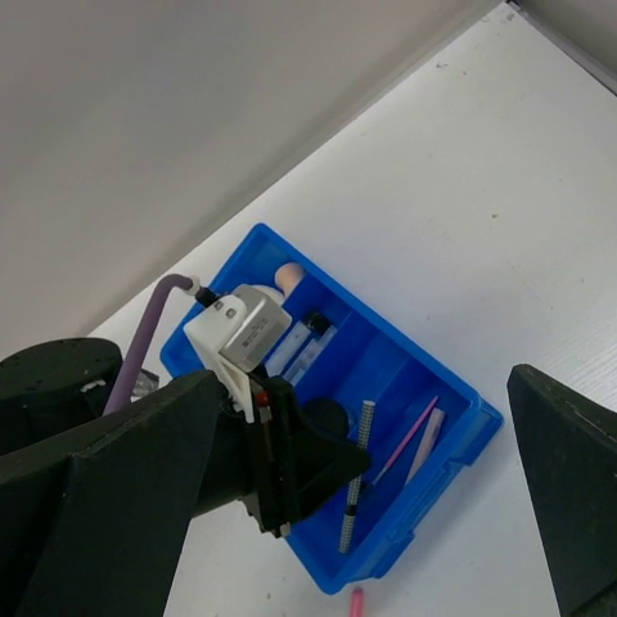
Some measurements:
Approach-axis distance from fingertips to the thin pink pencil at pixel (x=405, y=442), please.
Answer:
13.3 centimetres
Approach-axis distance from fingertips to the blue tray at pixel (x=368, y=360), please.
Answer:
22.3 centimetres
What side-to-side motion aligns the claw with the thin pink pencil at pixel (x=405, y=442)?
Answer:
Right: 3.0 centimetres
